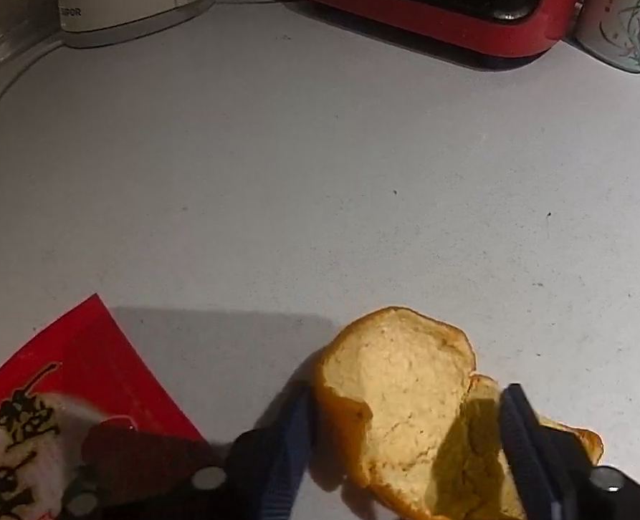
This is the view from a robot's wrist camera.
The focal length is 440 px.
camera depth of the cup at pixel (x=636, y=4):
25.6 cm
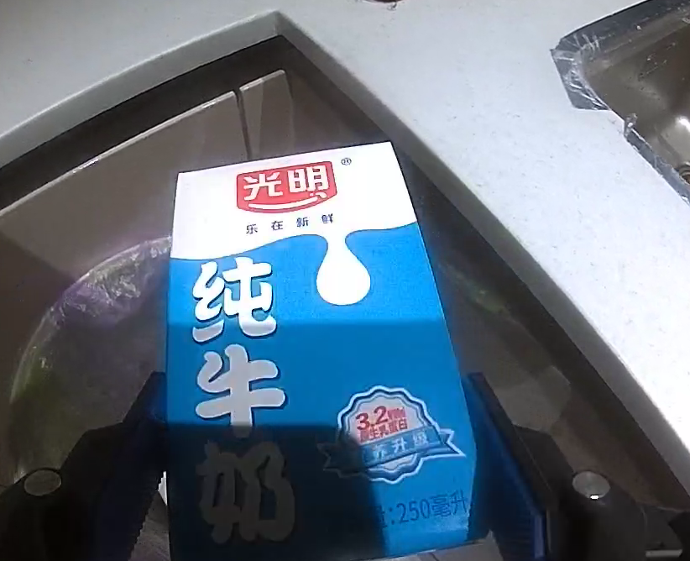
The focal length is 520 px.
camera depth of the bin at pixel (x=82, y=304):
34.5 cm
